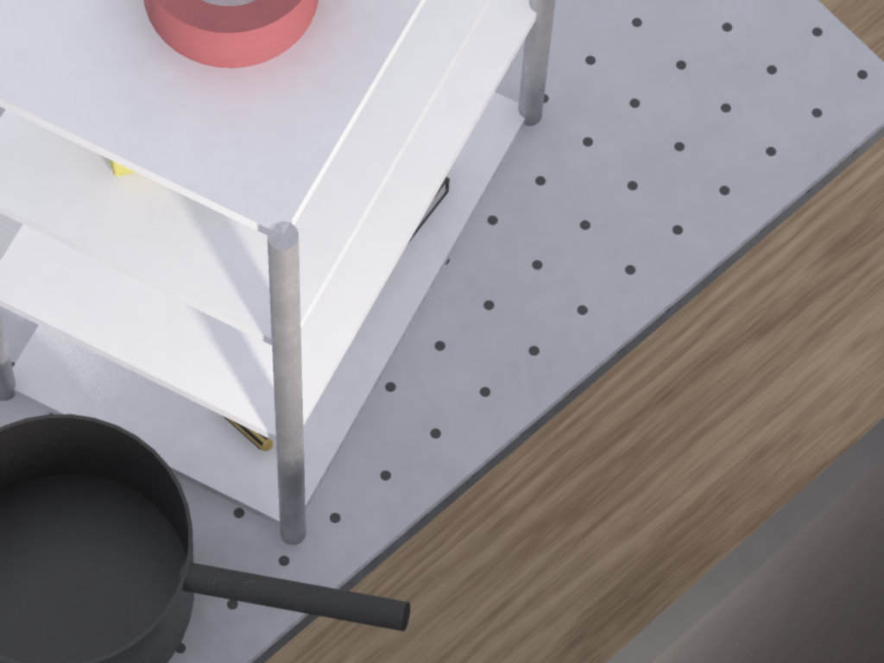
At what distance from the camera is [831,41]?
2.932m

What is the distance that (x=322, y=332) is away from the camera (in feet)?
8.561

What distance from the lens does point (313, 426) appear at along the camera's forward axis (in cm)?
277.4

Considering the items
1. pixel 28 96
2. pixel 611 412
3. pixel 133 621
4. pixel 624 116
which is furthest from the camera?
pixel 611 412

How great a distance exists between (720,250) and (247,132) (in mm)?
684

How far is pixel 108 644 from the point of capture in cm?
270.8

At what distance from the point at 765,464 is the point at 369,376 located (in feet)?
3.144

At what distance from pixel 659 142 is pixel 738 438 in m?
0.834

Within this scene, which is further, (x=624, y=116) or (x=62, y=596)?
(x=624, y=116)

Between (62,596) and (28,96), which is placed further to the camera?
(62,596)

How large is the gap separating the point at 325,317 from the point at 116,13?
39.0 centimetres

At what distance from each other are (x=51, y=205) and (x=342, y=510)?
1.418 feet

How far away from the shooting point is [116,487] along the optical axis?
2758 mm

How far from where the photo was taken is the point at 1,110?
2.887 meters

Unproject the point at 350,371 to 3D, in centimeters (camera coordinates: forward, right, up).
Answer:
(279.3, -7.2, -3.2)

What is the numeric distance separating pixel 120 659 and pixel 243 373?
0.749 ft

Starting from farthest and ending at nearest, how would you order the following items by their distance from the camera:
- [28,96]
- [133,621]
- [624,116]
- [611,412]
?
[611,412] > [624,116] > [133,621] > [28,96]

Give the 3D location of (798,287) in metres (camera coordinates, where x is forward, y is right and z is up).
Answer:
(3.740, 0.375, 0.046)

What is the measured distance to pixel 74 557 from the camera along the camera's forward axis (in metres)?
2.735

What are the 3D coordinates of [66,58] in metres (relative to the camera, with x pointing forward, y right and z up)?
(2.287, -0.242, 0.176)

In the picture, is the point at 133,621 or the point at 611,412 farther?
the point at 611,412

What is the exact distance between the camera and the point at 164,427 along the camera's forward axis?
277.1 centimetres

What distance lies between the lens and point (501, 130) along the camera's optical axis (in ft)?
9.446
